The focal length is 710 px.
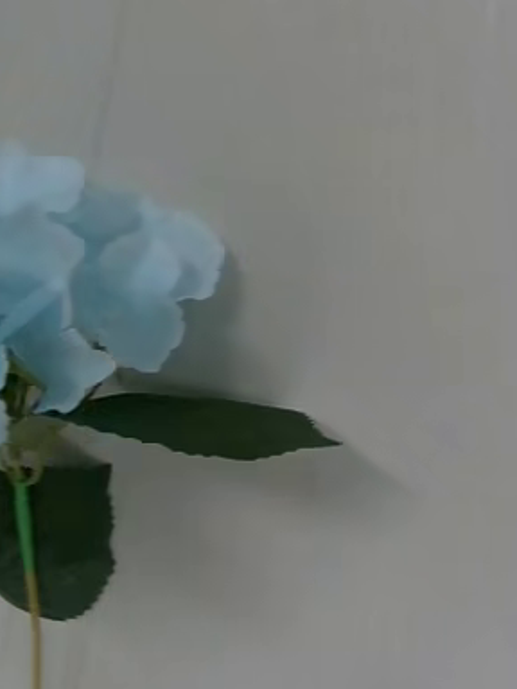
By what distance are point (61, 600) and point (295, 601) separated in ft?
0.36

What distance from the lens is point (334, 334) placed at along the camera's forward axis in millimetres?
229

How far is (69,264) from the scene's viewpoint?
0.607 feet

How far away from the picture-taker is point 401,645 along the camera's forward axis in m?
0.24

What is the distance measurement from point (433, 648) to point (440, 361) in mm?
101

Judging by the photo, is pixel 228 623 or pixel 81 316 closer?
pixel 81 316

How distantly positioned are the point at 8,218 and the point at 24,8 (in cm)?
10.7

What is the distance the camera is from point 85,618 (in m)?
0.31

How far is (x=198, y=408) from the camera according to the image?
0.750 ft

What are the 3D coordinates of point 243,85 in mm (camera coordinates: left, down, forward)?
(5, -81, 227)

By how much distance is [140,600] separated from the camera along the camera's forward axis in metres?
0.29

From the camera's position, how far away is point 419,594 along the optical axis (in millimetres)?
233

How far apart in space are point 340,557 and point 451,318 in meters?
0.09

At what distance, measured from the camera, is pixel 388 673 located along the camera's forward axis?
244mm

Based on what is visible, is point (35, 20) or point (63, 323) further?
point (35, 20)

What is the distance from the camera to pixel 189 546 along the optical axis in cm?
27.3

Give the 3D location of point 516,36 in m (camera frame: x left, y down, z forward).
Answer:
(-0.069, -0.082, 0.190)

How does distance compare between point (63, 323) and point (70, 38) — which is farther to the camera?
point (70, 38)

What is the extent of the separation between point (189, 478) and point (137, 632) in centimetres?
8.1

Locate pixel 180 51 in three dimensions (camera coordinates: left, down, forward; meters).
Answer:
(0.025, -0.095, 0.235)

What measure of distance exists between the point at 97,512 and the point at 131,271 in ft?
0.37
